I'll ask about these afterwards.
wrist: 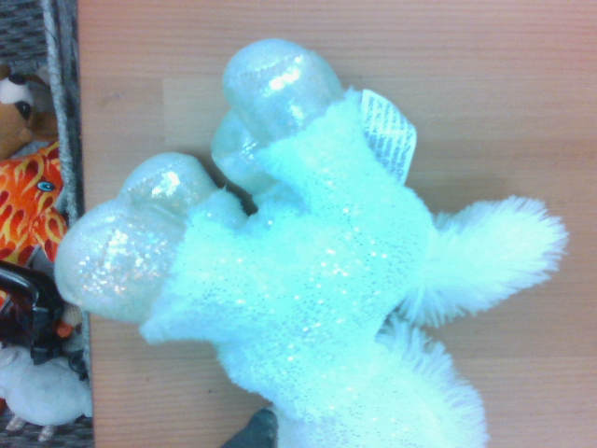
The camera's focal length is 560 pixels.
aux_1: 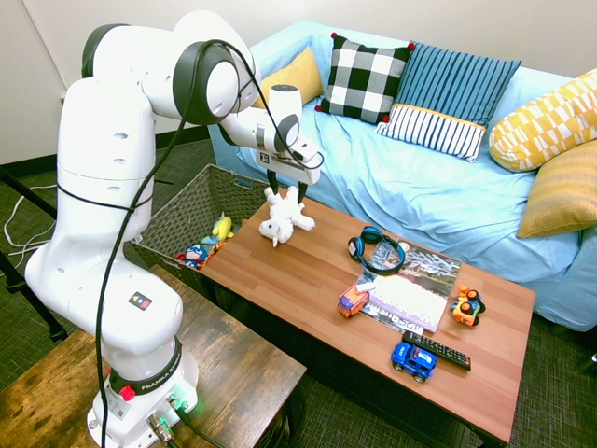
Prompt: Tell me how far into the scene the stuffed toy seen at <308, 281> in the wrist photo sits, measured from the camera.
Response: 19.3cm

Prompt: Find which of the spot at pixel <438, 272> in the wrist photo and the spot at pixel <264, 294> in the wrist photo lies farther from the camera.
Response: the spot at pixel <438, 272> in the wrist photo

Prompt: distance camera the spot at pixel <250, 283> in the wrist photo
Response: 19.1cm

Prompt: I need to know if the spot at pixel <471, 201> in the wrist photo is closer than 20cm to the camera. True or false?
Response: false

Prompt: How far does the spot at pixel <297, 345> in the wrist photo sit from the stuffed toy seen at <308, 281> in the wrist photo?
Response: 2.4cm

